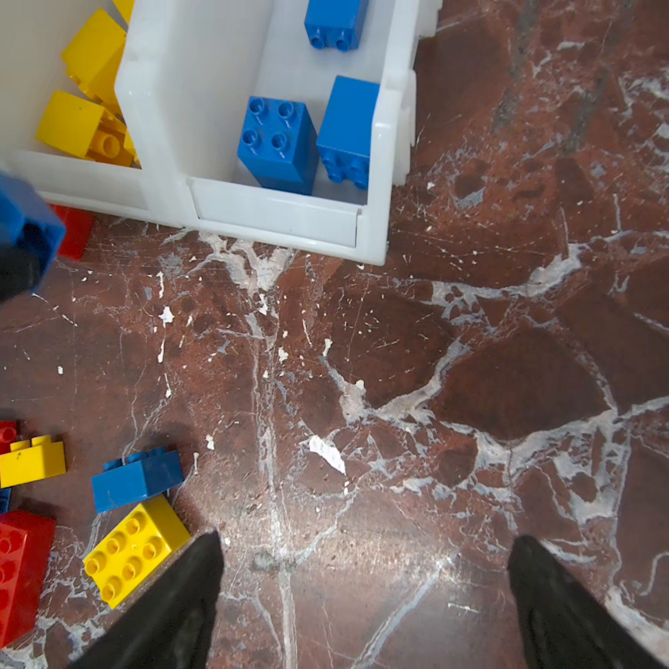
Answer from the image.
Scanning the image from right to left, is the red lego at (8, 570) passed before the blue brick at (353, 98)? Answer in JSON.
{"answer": "no"}
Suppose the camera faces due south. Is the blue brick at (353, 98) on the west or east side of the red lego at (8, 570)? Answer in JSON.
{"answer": "west"}
